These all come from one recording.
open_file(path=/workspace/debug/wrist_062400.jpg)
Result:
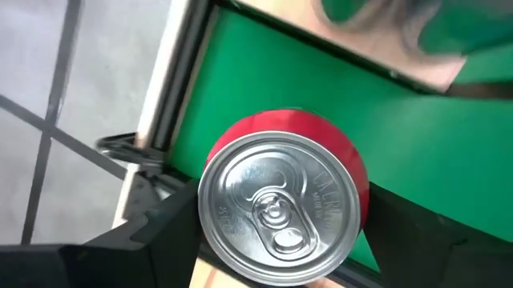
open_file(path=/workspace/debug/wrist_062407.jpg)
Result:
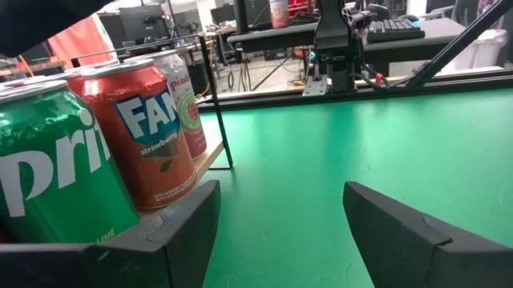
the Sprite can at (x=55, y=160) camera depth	0.13 metres
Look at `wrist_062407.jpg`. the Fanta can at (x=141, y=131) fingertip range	0.14 metres
